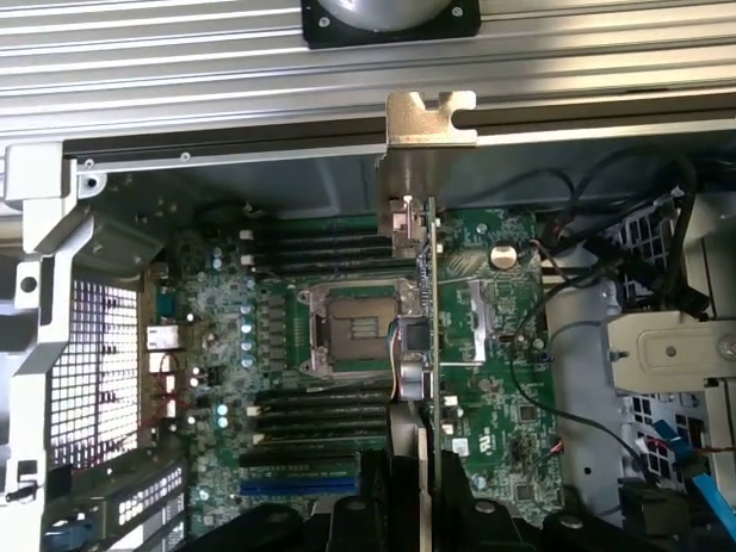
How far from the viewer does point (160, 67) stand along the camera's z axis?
0.428 metres

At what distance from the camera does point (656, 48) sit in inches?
16.29

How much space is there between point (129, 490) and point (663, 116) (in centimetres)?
36.1

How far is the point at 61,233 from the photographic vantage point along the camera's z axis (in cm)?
24.1

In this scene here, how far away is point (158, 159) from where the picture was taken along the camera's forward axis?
235 millimetres

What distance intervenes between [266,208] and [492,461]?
25.7cm

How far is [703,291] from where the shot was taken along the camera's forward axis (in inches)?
11.20

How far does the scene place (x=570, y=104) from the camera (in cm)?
23.5

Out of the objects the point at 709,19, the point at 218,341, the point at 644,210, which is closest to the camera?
the point at 644,210

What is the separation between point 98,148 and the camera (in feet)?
0.774

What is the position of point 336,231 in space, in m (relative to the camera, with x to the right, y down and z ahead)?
(-0.025, -0.036, 0.379)

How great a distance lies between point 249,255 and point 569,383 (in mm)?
271

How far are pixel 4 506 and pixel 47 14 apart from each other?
0.441 meters

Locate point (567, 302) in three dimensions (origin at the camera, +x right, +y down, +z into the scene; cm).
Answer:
(16.0, 2.1, 37.8)

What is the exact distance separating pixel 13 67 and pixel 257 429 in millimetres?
405

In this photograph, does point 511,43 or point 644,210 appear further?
point 511,43

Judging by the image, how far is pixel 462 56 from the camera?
0.420 metres

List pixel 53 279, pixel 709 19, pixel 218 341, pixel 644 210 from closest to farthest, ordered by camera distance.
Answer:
pixel 53 279 → pixel 644 210 → pixel 218 341 → pixel 709 19

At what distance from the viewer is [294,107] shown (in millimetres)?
418

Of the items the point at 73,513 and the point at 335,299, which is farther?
the point at 335,299

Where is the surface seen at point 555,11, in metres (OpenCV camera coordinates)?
(0.169, -0.239, 0.424)

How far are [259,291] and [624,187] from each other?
0.285 metres

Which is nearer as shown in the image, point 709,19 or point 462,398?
point 462,398
